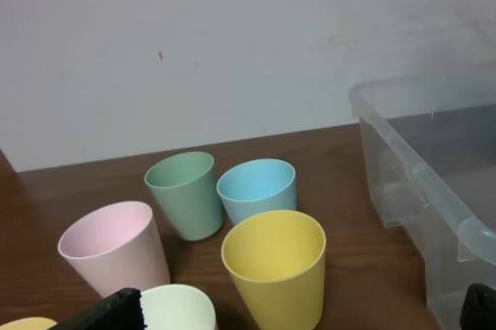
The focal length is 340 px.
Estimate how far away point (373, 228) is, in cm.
36.6
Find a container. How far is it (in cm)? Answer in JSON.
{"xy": [459, 217], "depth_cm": 16.8}
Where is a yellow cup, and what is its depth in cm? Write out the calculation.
Position in the image: (274, 246)
Opposite edges: (257, 214), (315, 325)
Size in the image = sqrt((315 - 257)**2 + (325 - 214)**2) = 125 px
True size ~ 10.0 cm
Depth = focal length * true size / size in the image = 340 * 10.0 / 125 = 27.2 cm
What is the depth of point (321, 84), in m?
0.557
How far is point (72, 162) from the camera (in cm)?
62.7
